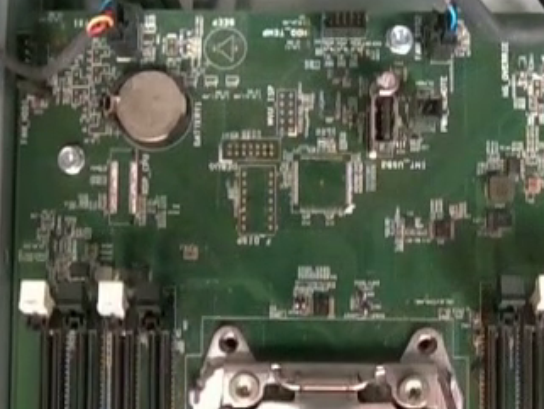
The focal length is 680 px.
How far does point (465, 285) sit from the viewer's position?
188 mm

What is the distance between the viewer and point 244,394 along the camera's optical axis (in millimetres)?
180

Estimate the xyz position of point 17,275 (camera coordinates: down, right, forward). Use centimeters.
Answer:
(2.1, -7.3, 19.4)

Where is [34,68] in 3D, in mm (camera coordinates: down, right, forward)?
(-36, -63, 186)

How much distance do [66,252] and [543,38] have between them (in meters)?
0.15

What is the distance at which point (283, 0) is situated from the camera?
0.22 metres

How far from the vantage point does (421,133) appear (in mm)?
195

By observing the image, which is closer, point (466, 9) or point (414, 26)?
point (466, 9)

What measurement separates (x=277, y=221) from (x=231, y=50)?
0.05 m

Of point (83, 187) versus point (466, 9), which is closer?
point (466, 9)

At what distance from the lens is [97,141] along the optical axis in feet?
0.65

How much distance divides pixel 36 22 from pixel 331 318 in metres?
0.12

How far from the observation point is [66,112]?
201 millimetres

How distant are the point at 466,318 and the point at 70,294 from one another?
0.356 feet

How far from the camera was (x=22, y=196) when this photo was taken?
19.8 cm

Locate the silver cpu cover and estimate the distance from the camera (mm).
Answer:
(319,391), 179 mm

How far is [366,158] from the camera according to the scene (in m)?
0.20
